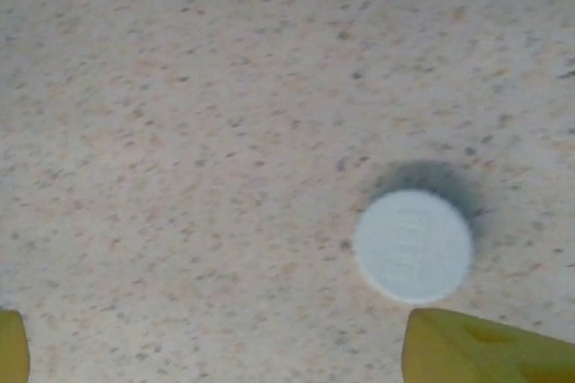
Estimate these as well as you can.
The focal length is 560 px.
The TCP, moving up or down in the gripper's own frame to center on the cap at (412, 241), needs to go 53 mm down.
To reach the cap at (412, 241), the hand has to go right.
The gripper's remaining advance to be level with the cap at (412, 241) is 95 mm.
